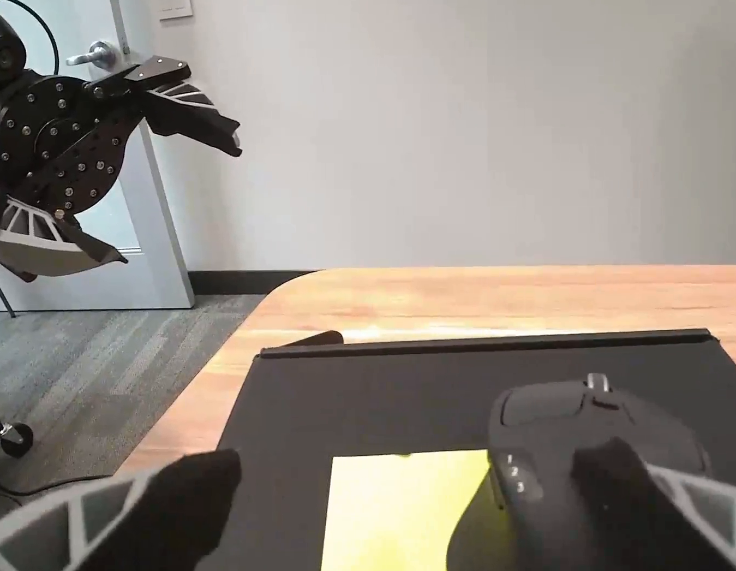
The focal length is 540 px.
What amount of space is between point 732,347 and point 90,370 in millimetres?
1902

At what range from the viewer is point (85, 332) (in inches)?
80.90

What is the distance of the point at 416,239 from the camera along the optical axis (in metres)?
1.98

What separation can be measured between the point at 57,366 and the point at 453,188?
155.1cm

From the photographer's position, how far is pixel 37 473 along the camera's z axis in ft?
4.51

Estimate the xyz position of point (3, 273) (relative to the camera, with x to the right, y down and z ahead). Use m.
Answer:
(-1.565, -0.063, 2.194)

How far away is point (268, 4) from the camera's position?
1675 millimetres

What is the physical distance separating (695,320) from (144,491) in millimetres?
550

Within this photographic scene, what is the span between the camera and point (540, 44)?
1603mm

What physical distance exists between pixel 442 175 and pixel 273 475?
5.776 feet

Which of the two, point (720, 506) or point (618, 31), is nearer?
point (720, 506)

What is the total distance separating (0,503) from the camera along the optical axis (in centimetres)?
124.9

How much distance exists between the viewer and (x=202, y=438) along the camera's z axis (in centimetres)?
41.7

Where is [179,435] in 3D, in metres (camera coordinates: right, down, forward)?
(-0.154, 0.120, 0.422)

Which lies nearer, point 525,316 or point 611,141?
point 525,316

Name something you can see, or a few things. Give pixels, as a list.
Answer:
- mouse (584, 551)

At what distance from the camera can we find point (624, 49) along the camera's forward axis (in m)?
1.56

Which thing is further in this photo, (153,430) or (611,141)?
(611,141)
